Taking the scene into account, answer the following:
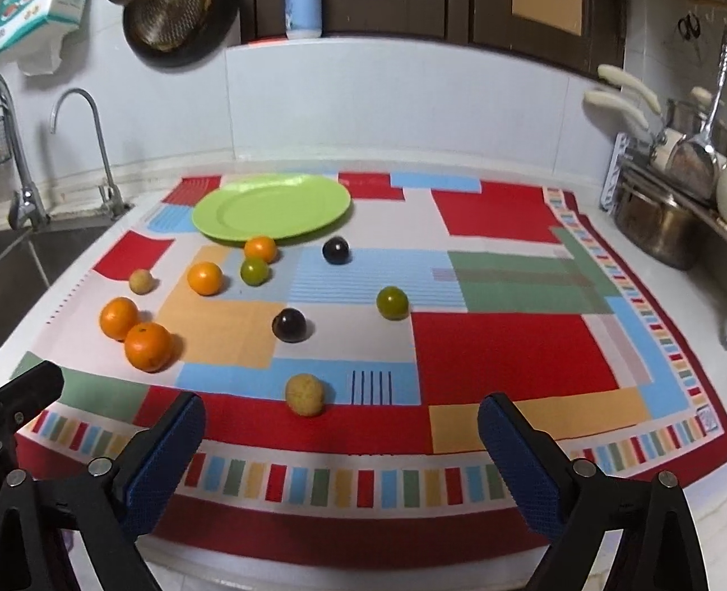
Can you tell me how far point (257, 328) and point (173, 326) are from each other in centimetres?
8.0

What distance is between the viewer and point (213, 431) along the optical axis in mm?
201

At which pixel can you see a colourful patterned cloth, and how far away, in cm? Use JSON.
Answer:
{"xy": [505, 350], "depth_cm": 27.0}

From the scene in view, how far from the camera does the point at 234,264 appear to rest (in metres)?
0.354

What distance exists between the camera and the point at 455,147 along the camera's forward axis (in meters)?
0.531

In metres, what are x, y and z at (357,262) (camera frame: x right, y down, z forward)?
(-0.006, -0.035, 0.364)

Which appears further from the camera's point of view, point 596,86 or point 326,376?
point 596,86

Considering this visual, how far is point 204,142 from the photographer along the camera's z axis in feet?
1.704

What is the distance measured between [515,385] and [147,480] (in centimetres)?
24.7

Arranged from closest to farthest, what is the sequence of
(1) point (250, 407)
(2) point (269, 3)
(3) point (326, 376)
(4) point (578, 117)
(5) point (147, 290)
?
(1) point (250, 407) < (3) point (326, 376) < (5) point (147, 290) < (2) point (269, 3) < (4) point (578, 117)

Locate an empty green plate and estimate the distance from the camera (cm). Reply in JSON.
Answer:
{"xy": [273, 207], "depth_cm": 45.9}

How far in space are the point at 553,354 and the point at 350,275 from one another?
0.683 ft

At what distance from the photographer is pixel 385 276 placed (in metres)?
0.345

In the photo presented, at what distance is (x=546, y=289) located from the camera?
341mm

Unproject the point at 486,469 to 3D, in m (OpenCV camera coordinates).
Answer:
(0.079, 0.108, 0.188)

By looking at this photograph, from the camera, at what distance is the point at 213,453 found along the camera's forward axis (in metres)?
0.188

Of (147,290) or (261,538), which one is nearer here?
(261,538)

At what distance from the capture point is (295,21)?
404 millimetres

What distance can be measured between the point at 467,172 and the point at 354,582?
0.569 metres
